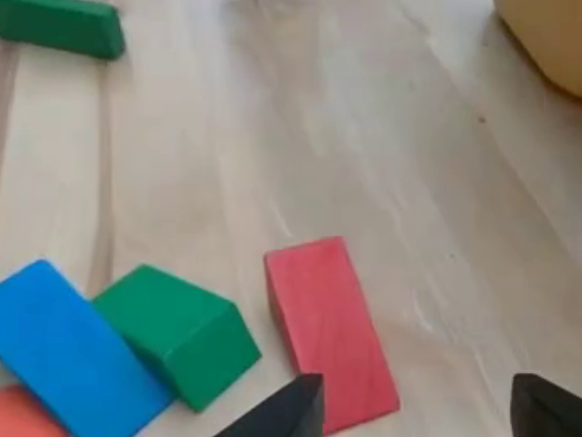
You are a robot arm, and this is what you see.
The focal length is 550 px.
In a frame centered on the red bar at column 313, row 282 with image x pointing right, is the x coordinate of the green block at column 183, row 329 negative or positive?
Negative.
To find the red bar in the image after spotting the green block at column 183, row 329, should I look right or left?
Right.
